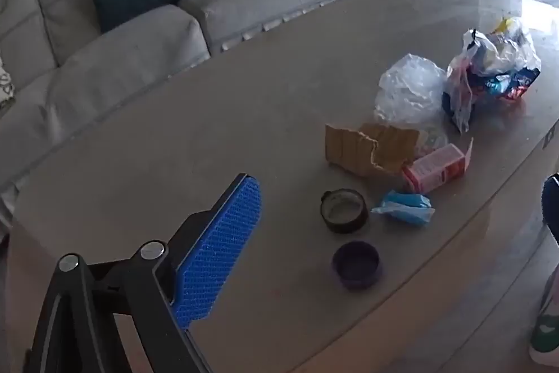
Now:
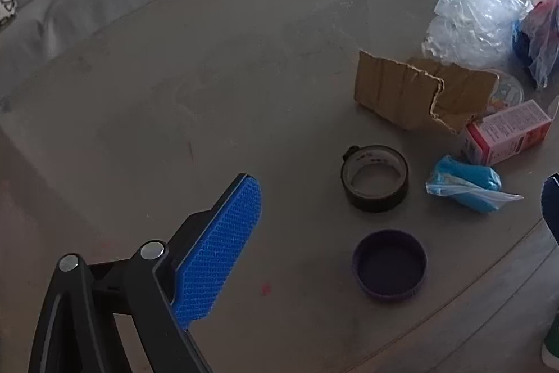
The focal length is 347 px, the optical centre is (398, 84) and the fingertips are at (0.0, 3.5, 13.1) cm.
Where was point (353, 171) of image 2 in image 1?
[329, 208]
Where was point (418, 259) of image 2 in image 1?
[375, 258]
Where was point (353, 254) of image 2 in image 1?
[332, 260]
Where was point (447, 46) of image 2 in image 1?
[390, 112]
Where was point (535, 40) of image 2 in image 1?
[453, 98]
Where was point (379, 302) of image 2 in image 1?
[353, 290]
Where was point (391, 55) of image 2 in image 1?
[348, 124]
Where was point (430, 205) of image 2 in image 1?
[384, 226]
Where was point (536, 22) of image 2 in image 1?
[453, 84]
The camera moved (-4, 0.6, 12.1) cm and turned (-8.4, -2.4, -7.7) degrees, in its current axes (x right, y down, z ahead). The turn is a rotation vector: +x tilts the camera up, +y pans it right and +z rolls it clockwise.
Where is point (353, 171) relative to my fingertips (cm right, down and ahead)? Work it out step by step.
Match in image 1: (329, 208)
Lens distortion: too large to triangulate
Depth ~ 25.6 cm
Right of the camera ~ -3.4 cm
Down from the camera ~ 6.6 cm
Offset = (right, down, depth) - fingertips = (-3.4, 6.6, 25.6) - (0.0, 3.5, 13.1) = (-3.4, 3.1, 12.5) cm
Would closing now pinch that exact spot? no
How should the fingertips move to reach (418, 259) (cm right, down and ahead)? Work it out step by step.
Match in image 1: (375, 258)
Lens distortion: too large to triangulate
Depth ~ 19.7 cm
Right of the camera ~ 1.3 cm
Down from the camera ~ 10.9 cm
Offset = (right, down, depth) - fingertips = (1.3, 10.9, 19.7) - (0.0, 3.5, 13.1) = (1.3, 7.4, 6.6) cm
Would closing now pinch that exact spot? no
